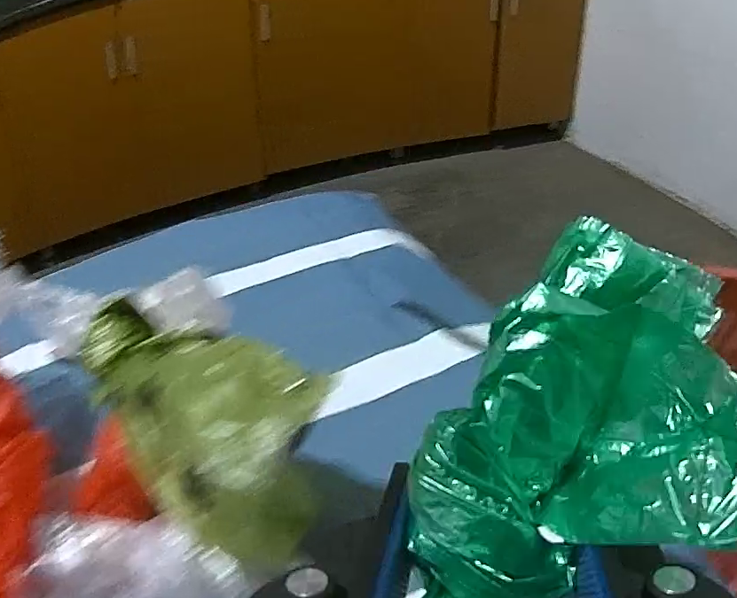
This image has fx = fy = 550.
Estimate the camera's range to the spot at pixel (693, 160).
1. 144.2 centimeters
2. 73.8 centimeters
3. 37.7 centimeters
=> 1
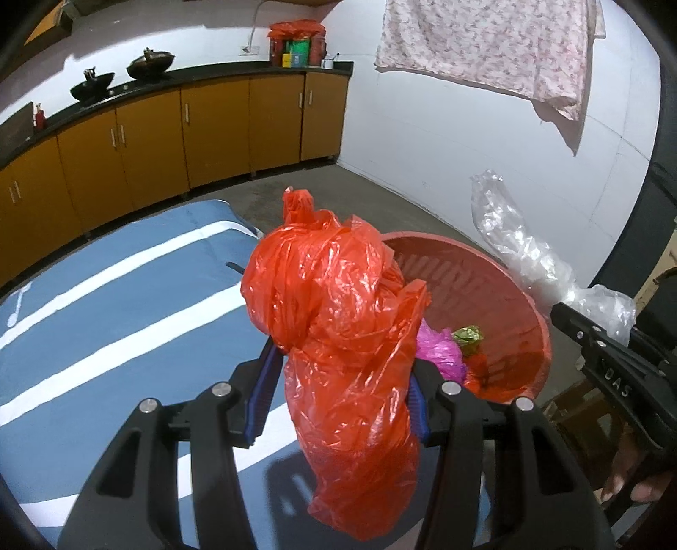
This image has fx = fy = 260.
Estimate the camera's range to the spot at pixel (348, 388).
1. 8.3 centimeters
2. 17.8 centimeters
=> 1
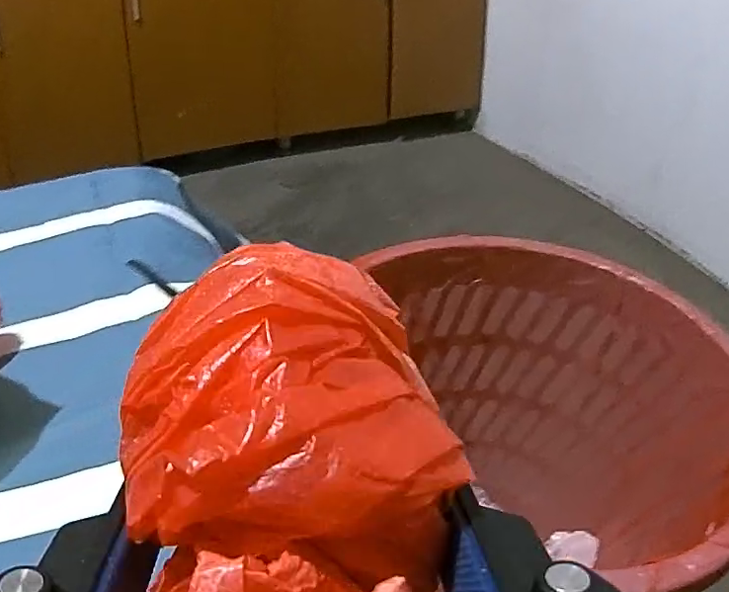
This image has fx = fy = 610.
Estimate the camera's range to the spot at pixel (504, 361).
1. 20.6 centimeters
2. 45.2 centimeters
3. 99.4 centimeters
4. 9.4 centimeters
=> 2
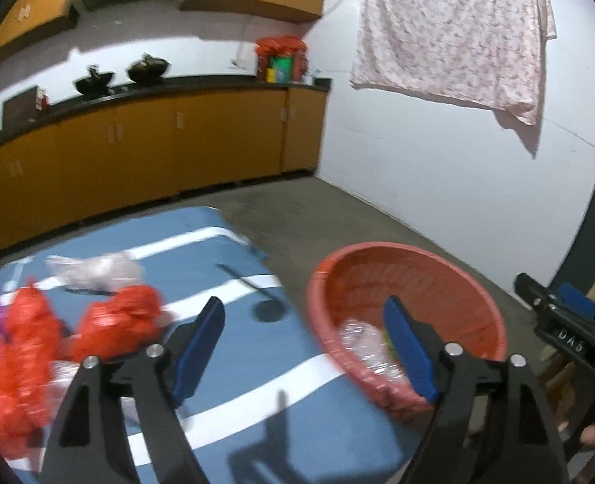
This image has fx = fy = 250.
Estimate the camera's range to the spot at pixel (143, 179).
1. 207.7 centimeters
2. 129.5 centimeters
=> 2
